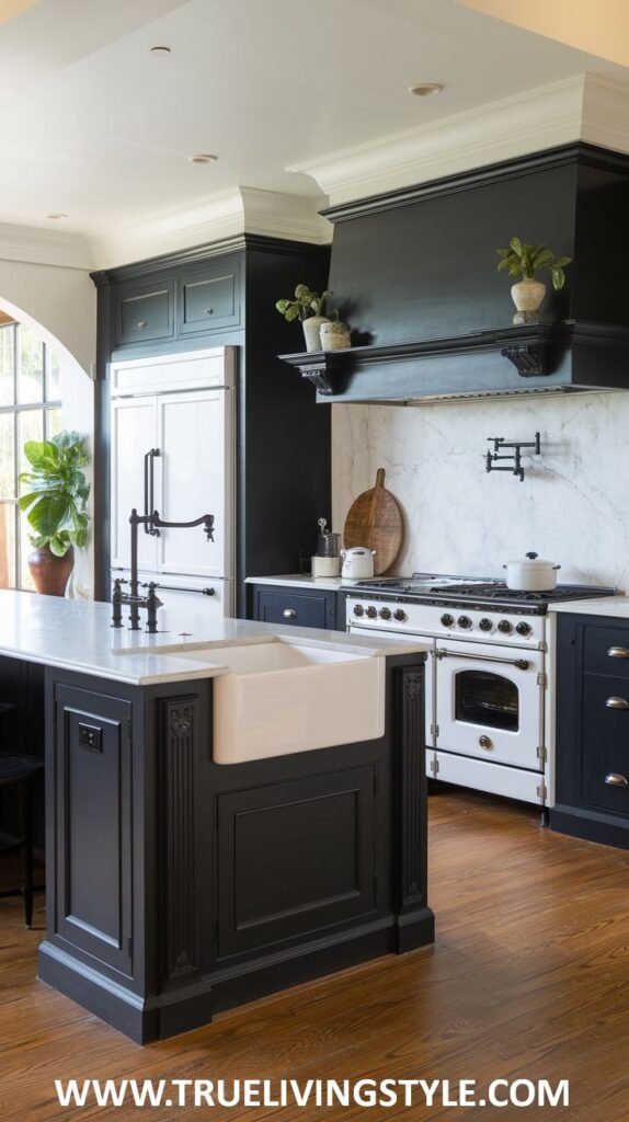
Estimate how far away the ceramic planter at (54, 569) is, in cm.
747.3
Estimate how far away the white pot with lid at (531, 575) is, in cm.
502.0
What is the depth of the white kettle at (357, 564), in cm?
593.0
